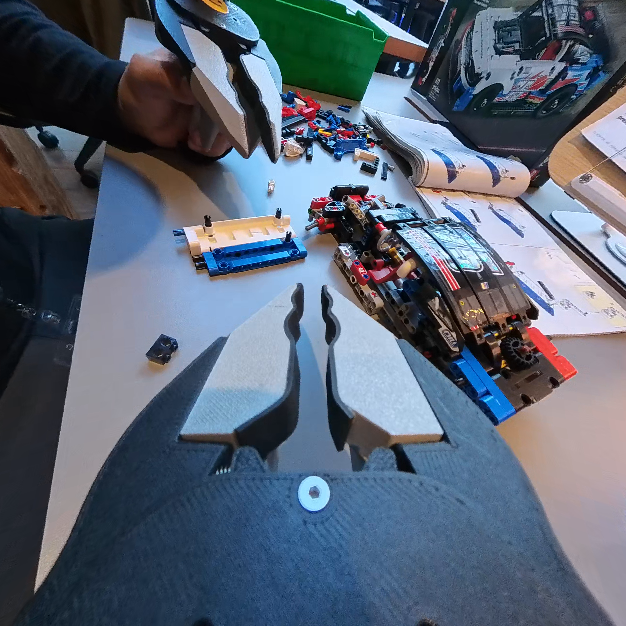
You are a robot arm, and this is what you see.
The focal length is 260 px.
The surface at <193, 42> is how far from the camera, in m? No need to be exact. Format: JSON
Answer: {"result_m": 0.19}
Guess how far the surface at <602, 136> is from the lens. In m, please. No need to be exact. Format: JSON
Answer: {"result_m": 0.34}
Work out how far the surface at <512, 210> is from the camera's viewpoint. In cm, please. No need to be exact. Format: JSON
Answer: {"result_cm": 40}
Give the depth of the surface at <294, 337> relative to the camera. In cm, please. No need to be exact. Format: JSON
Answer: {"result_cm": 12}
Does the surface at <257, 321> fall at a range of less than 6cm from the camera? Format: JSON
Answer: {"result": false}
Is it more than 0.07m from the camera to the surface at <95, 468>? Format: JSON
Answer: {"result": true}
